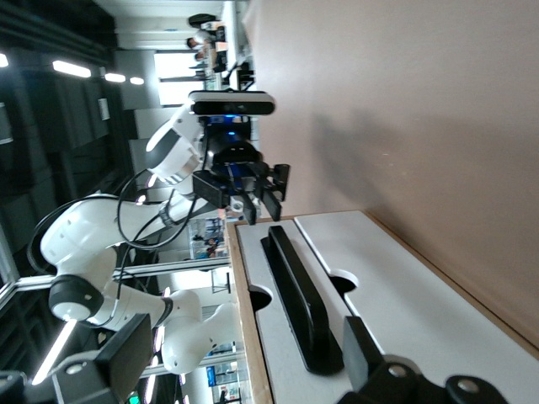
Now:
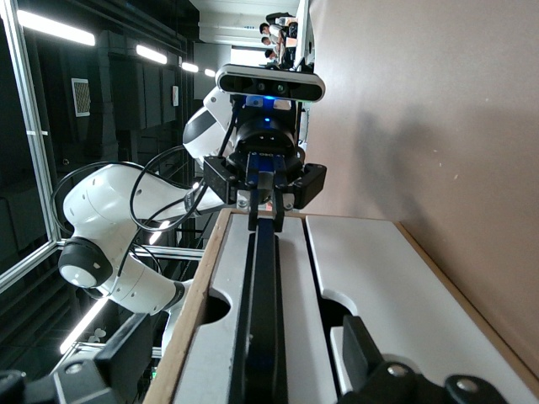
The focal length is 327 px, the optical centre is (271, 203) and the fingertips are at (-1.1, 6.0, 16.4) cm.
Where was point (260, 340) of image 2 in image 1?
[316, 305]
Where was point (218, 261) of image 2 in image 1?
[246, 264]
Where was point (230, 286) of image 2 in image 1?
[264, 281]
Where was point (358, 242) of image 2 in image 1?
[342, 232]
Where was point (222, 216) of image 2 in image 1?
[229, 229]
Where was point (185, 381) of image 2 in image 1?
[267, 345]
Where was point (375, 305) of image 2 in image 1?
[371, 275]
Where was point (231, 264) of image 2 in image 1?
[257, 265]
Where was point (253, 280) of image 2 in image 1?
[290, 269]
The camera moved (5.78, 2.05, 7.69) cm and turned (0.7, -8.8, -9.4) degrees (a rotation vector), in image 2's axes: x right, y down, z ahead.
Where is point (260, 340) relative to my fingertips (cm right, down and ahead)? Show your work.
Match in image 1: (316, 305)
Lens distortion: small
With the camera's turn undone = (316, 305) rotated by (-0.7, 8.8, 9.4) degrees = (350, 323)
Shift in x = 350 - 260 = 90 px
Pixels from centre = 350 - 271 = 79 px
Depth = (focal length * move right - pixels from centre * move ahead) / shift = (327 * 5.78 - 79 * 7.69) / 90 = (1890.06 - 607.51) / 90 = 1282.55 / 90 = 14.3 cm
Right of the camera = (x - centre x) * depth / focal length = (260 - 271) * 14.3 / 327 = -0.5 cm
Down from the camera = (y - centre y) * depth / focal length = (340 - 203) * 14.3 / 327 = 6.0 cm
From the fingertips = (right, down, depth) - fingertips = (-0.5, 6.0, 14.3) - (-1.1, 6.0, 16.4) = (0.6, 0.0, -2.1) cm
Between the fingers? yes
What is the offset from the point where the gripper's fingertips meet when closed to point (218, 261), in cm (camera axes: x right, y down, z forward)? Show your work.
Match in image 1: (246, 264)
Lens distortion: small
With the camera's turn undone = (246, 264) rotated by (-0.7, 8.8, 9.4) degrees = (286, 267)
Shift in x = 286 - 218 = 68 px
Pixels from centre = 286 - 271 = 15 px
Depth = (focal length * move right - pixels from centre * move ahead) / shift = (327 * 5.78 - 15 * 7.69) / 68 = (1890.06 - 115.35) / 68 = 1774.71 / 68 = 26.1 cm
Right of the camera = (x - centre x) * depth / focal length = (218 - 271) * 26.1 / 327 = -4.2 cm
Down from the camera = (y - centre y) * depth / focal length = (261 - 203) * 26.1 / 327 = 4.6 cm
From the fingertips = (right, down, depth) - fingertips = (-4.2, 4.6, 26.1) - (-1.1, 6.0, 16.4) = (-3.1, -1.4, 9.7) cm
Between the fingers? no
